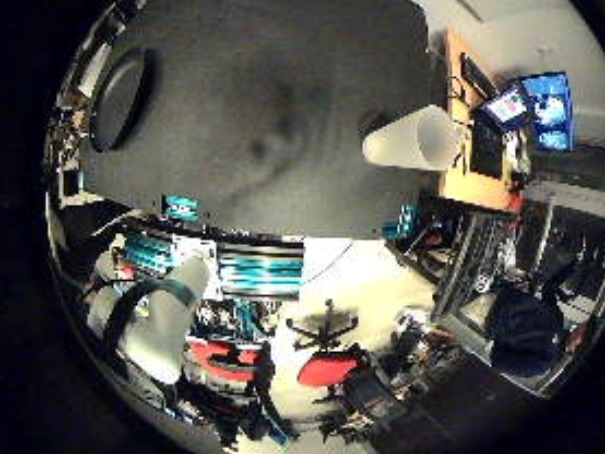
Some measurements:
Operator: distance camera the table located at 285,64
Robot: 236mm
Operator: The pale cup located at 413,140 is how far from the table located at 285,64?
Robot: 300mm
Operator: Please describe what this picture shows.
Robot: A fisheye view shows a large dark surface bearing a pale cup and a dark round object, with red-seated chairs, computer screens and assorted equipment around it.
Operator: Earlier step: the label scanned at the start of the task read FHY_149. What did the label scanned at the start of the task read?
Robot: The scanned label read FHY_149.
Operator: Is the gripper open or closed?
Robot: It cannot be clearly determined.
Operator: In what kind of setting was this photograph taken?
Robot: It was taken indoors, in a cluttered room resembling a laboratory or workshop.
